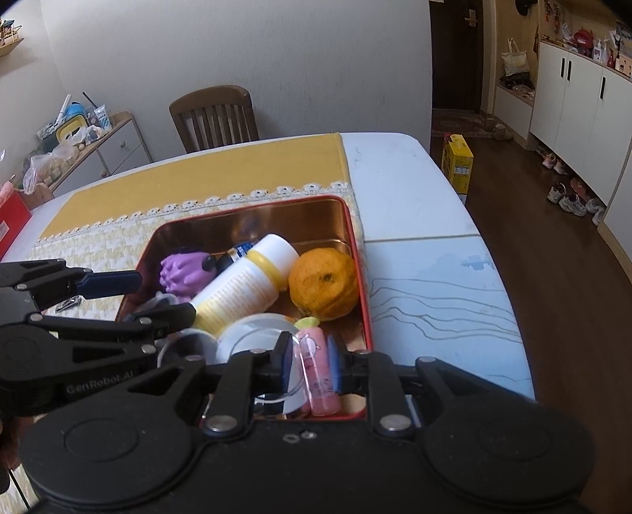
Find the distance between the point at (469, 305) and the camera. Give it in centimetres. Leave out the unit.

22.7

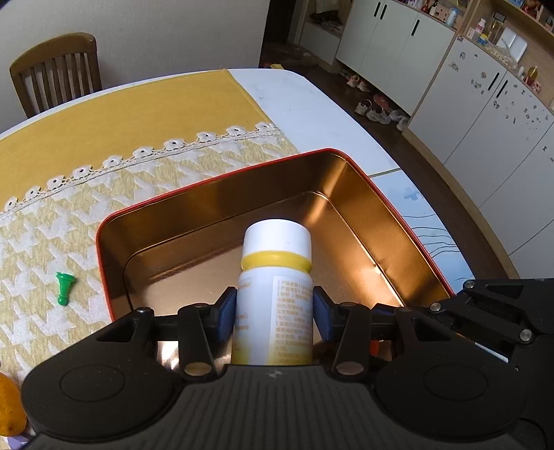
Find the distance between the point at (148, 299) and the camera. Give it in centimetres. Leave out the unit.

16.1

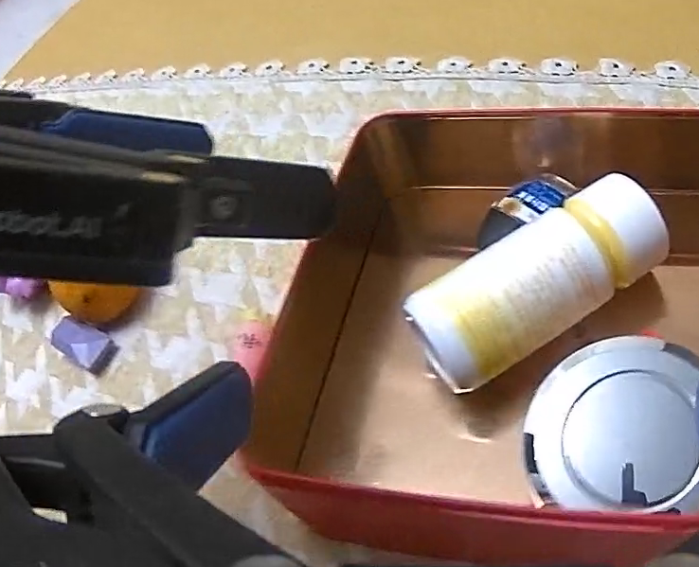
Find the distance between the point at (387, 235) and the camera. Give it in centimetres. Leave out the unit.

35.3

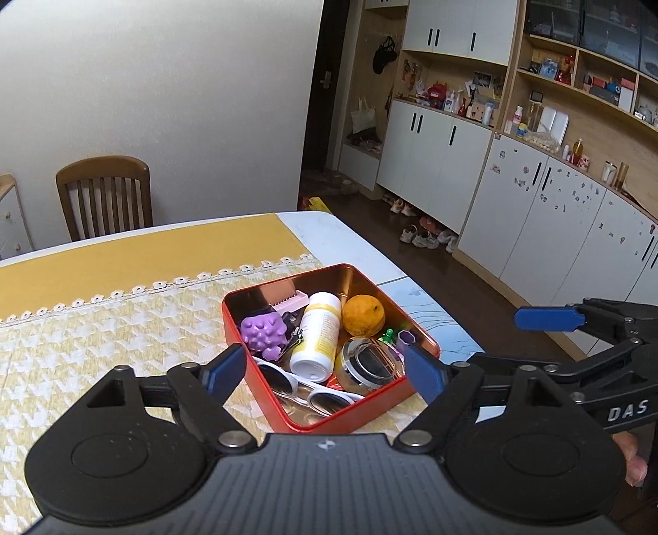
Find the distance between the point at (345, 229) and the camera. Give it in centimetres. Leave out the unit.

63.7

